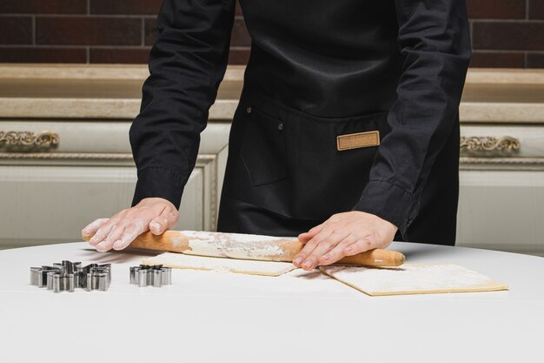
the metal cookie cutter @ (71,277) max extent = 0.10m.
the wooden rolling pin max extent = 0.44m.
the star-shaped cookie cutter @ (150,275) max extent = 0.05m.
